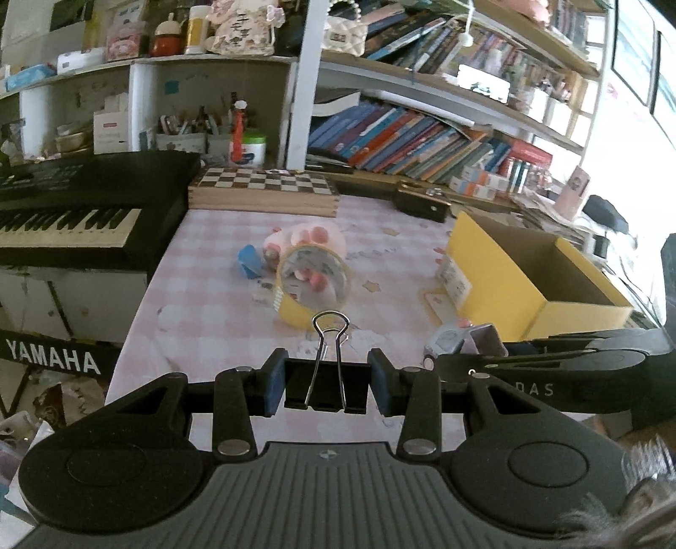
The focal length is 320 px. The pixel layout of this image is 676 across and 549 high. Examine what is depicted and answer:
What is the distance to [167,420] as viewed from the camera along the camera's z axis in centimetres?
6.6

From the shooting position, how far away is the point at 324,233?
38.0 cm

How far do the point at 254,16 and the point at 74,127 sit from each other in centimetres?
67.3

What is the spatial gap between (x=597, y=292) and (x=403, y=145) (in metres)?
0.601

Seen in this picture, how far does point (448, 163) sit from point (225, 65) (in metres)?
0.712

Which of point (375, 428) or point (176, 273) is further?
point (176, 273)

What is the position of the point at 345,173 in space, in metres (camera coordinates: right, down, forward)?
(0.047, -0.265, 0.747)

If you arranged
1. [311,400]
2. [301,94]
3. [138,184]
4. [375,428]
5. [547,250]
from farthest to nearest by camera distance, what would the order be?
[301,94] > [138,184] > [547,250] > [375,428] > [311,400]

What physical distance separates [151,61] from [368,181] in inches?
24.85

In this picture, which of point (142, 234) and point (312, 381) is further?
point (142, 234)

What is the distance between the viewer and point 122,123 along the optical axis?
0.607m

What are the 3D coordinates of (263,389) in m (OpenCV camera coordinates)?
(-0.020, 0.035, 0.098)

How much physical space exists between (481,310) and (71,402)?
3.687 feet

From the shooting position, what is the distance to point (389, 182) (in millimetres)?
758

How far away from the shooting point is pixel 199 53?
528 mm

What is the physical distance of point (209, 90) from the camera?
2.502ft

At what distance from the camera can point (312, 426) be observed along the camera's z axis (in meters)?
0.251

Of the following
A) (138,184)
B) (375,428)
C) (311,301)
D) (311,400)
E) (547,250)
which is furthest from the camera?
(138,184)

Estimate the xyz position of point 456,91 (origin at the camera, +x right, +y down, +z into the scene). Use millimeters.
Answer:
(328, -477, 640)

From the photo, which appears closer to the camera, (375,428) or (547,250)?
(375,428)

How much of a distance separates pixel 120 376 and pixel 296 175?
1.765 ft

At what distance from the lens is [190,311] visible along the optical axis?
0.337m

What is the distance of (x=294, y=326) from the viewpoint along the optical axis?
1.127 ft
